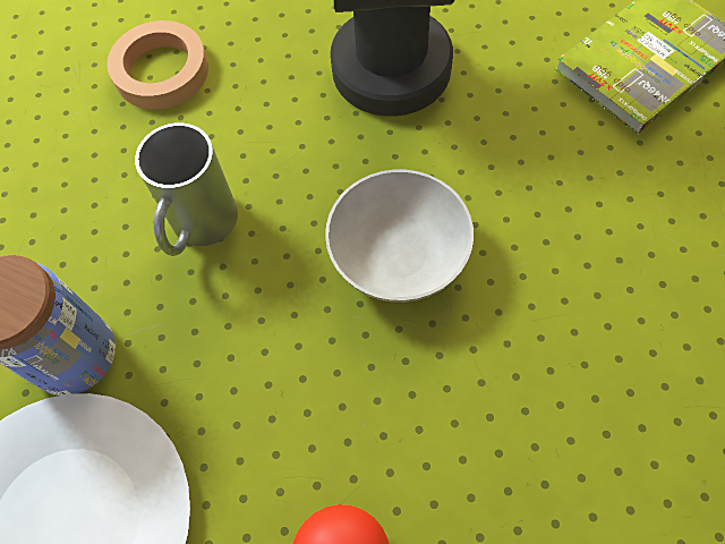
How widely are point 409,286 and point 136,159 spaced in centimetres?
28.4

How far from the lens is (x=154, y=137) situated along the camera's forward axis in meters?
0.651

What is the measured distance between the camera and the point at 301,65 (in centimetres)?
82.1

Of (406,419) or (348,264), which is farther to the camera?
(348,264)

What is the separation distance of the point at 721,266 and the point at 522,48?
0.333 m

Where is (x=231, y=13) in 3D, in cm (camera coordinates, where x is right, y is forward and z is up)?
(-16.2, 86.0, 32.0)

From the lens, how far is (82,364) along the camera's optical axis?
2.034ft

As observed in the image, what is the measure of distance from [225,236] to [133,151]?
159 millimetres

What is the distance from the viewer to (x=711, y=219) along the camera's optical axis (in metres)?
0.713

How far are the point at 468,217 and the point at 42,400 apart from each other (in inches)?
17.11

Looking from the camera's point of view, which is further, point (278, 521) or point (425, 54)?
point (425, 54)

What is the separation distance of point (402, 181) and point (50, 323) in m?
0.352

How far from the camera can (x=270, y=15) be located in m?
0.856

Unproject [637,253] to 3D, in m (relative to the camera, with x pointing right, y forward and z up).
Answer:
(0.277, 0.700, 0.019)

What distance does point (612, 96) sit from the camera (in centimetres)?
76.1

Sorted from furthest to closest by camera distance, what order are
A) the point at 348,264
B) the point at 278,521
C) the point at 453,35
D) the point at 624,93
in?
the point at 453,35 → the point at 624,93 → the point at 348,264 → the point at 278,521

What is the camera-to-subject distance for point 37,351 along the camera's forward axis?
0.561 m

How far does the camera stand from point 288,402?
650mm

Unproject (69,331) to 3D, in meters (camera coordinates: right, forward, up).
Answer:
(-0.245, 0.582, -0.050)

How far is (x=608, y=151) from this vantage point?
0.752 metres

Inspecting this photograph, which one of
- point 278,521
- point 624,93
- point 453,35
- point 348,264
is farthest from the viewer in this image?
point 453,35

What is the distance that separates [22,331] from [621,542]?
517 mm
